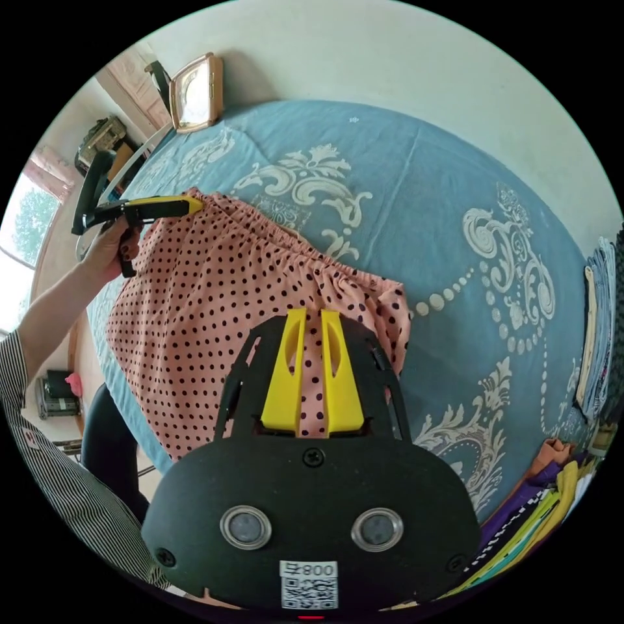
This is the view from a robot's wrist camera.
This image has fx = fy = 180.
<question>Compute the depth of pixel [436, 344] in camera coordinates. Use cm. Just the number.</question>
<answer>21.9</answer>
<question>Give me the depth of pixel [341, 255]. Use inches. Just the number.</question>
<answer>10.5</answer>
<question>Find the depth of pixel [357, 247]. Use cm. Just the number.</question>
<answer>26.5</answer>
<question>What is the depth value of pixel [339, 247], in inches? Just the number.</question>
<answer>10.6</answer>
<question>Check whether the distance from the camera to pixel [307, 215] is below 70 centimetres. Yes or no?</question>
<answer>yes</answer>
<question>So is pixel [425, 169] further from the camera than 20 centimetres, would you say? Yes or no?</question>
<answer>yes</answer>
